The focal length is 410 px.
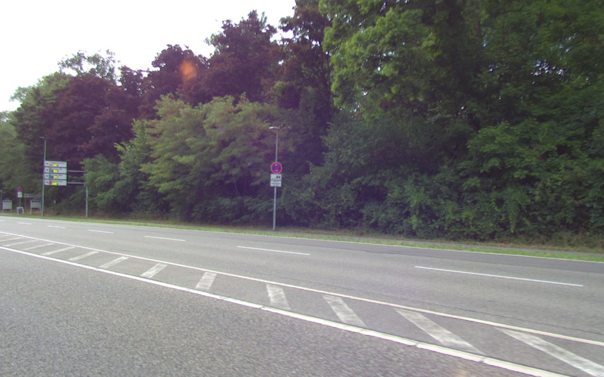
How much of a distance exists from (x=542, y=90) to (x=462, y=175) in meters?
4.29

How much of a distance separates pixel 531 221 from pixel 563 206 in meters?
1.11

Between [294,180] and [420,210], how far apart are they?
8.52 m

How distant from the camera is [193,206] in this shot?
29288mm

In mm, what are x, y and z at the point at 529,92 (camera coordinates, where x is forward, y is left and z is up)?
(17253, -9151, 3759)

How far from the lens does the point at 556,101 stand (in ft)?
53.3

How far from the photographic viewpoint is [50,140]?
141 feet

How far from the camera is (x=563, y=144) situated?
15900 millimetres

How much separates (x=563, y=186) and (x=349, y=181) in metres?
9.00

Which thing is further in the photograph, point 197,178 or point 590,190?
point 197,178

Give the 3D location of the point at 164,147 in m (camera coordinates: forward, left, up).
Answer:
(27.18, 9.14, 2.68)

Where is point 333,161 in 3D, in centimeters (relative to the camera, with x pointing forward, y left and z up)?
(2176, -161, 137)

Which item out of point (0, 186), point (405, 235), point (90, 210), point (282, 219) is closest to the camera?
point (405, 235)

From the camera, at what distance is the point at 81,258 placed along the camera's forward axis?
35.0 feet

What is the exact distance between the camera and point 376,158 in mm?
18945

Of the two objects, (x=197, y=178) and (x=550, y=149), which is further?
(x=197, y=178)

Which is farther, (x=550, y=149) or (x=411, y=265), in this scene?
(x=550, y=149)

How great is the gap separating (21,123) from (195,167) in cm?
3232

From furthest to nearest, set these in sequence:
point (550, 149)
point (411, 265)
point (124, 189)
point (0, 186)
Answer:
point (0, 186), point (124, 189), point (550, 149), point (411, 265)

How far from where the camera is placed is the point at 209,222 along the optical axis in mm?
27009

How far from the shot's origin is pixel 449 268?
8.96 meters

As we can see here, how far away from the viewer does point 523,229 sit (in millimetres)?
15409

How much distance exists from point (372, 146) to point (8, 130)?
4849 cm
